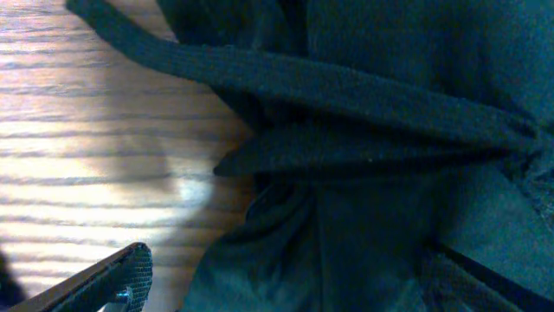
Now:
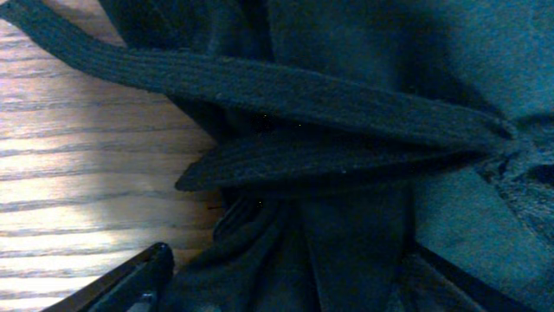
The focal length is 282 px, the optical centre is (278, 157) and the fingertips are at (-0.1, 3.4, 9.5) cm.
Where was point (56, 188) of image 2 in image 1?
[107, 167]
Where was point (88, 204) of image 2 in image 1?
[133, 183]
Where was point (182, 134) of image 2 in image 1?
[222, 124]
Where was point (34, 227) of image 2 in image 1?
[87, 201]
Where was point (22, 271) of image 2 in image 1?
[76, 239]
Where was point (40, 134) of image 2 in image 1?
[96, 118]
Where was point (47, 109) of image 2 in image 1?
[103, 96]
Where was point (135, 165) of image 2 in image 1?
[178, 150]
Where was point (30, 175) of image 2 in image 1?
[86, 154]
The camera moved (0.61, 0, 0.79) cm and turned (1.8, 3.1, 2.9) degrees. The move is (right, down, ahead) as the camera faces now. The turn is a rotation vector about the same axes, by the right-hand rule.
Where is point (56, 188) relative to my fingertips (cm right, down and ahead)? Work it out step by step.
Same point in image 1: (107, 167)
Lens distortion: small
With the camera's turn undone = (107, 167) rotated by (-1.8, -3.1, -2.9) degrees = (86, 186)
Parallax in x = 86 - 56 = 30 px
Pixels from centre = 86 - 278 = -192 px
Depth = (focal length · move right - pixels from centre · move ahead) / parallax = (282 · 0.61 - (-192) · 0.79) / 30 = (172.02 - (-151.68)) / 30 = 323.7 / 30 = 10.8 cm
Right of the camera = (x - centre x) · depth / focal length = (56 - 278) · 10.8 / 282 = -8.5 cm
Down from the camera = (y - centre y) · depth / focal length = (188 - 157) · 10.8 / 282 = 1.2 cm
Offset = (right, down, depth) - fingertips = (-8.5, 1.2, 10.8) - (-0.1, 3.4, 9.5) = (-8.4, -2.2, 1.3) cm
Between the fingers? no
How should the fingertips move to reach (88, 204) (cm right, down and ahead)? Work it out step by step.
Same point in image 1: (133, 183)
Lens distortion: small
With the camera's turn undone = (133, 183) rotated by (-1.8, -3.1, -2.9) degrees = (114, 201)
Parallax in x = 114 - 88 = 26 px
Pixels from centre = 114 - 278 = -164 px
Depth = (focal length · move right - pixels from centre · move ahead) / parallax = (282 · 0.61 - (-164) · 0.79) / 26 = (172.02 - (-129.56)) / 26 = 301.58 / 26 = 11.6 cm
Right of the camera = (x - centre x) · depth / focal length = (88 - 278) · 11.6 / 282 = -7.8 cm
Down from the camera = (y - centre y) · depth / focal length = (204 - 157) · 11.6 / 282 = 1.9 cm
Offset = (right, down, depth) - fingertips = (-7.8, 1.9, 11.6) - (-0.1, 3.4, 9.5) = (-7.7, -1.5, 2.1) cm
Between the fingers? no
